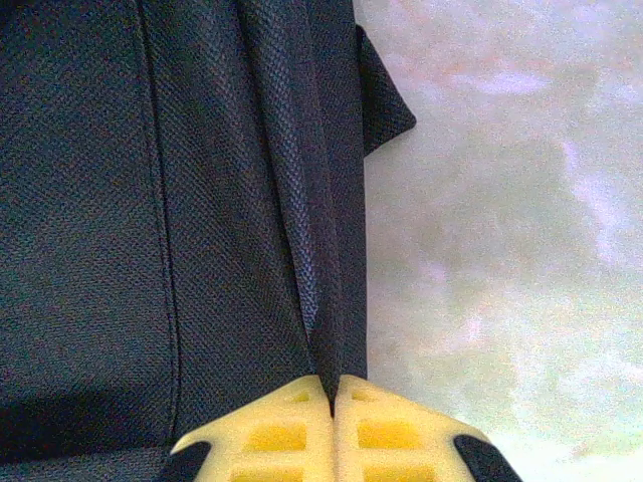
Input: Find the depth of the point at (584, 50). (Unit: centimeters)
Output: 12.4cm
Input: Report the depth value at the point at (215, 428). (Unit: centimeters)
Output: 6.8cm
Input: Estimate the distance between the camera and the point at (432, 344). (Unit: centimeters)
Output: 13.9cm
Input: Any idea how far the student bag at pixel (100, 201) is from the point at (25, 423)? (Unit: centimeters)
Output: 10.5cm
Input: Say how far the point at (459, 404) is from the point at (215, 428). (Unit: centimeters)
Output: 9.8cm
